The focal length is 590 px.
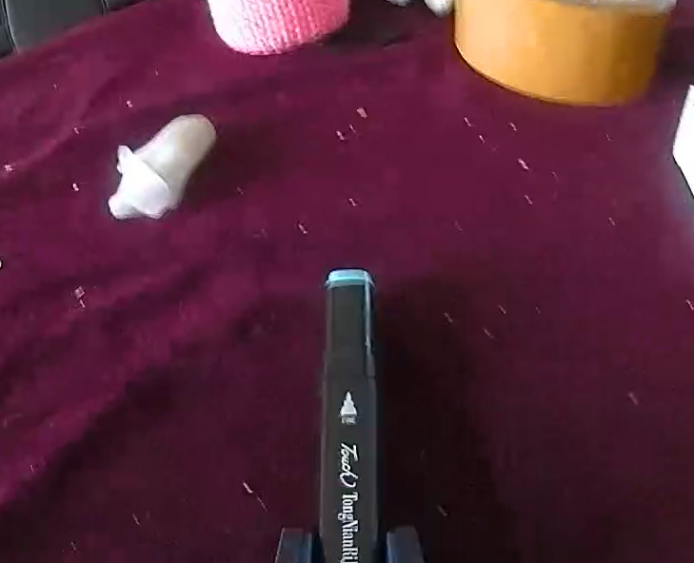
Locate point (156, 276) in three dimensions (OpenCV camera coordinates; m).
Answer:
(-0.062, -0.003, 0.186)

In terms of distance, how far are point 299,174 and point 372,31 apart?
0.141 metres

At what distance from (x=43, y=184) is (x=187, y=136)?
0.078 m

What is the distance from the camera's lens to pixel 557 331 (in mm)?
155

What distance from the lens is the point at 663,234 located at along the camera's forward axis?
0.589 ft

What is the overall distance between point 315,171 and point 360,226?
37 mm

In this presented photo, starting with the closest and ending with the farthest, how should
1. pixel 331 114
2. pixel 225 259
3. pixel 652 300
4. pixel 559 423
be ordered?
pixel 559 423 < pixel 652 300 < pixel 225 259 < pixel 331 114

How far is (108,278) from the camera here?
0.620 feet

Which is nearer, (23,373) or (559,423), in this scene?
(559,423)

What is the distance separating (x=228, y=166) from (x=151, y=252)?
0.166ft

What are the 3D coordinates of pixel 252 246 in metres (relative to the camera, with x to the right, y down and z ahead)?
(-0.031, -0.012, 0.190)

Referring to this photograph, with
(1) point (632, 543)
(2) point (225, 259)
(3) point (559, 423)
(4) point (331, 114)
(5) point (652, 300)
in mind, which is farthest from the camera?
(4) point (331, 114)

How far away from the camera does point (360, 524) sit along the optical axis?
0.354ft

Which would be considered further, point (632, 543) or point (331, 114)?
point (331, 114)

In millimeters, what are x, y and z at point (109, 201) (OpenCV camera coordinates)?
(-94, -35, 221)

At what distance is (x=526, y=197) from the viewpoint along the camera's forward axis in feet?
0.644

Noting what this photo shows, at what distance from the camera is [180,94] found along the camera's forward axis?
27.9cm

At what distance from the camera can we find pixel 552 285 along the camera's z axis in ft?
0.547

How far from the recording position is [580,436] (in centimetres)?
13.1

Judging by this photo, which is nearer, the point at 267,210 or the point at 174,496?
the point at 174,496

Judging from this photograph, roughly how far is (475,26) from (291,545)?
24.0 centimetres

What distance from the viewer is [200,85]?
28.3 centimetres

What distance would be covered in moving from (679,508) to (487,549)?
49 mm
